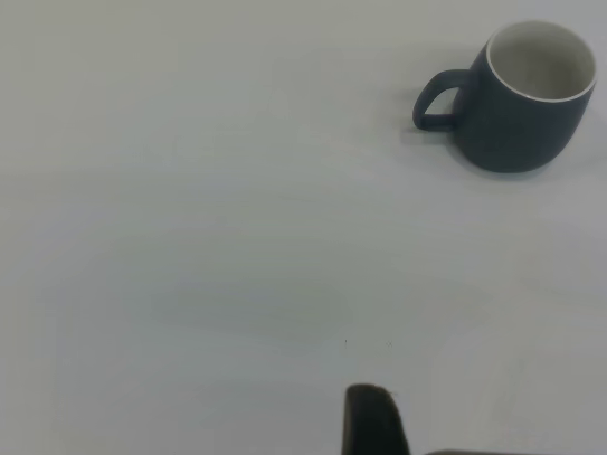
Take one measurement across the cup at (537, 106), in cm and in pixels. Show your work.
Real size ≈ 9.0 cm
Edge pixels: (472, 65), (574, 130)
Apparent size = √((574 - 472)² + (130 - 65)²) = 121 px
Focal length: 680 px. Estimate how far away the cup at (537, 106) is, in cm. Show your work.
Depth = focal length × real size / apparent size = 680 × 9.0 / 121 = 50.6 cm
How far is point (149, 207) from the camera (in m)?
0.541
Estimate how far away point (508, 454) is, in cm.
46.3
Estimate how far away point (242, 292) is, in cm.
51.1
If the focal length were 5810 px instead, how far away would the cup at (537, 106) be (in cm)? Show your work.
Depth = focal length × real size / apparent size = 5810 × 9.0 / 121 = 432.1 cm
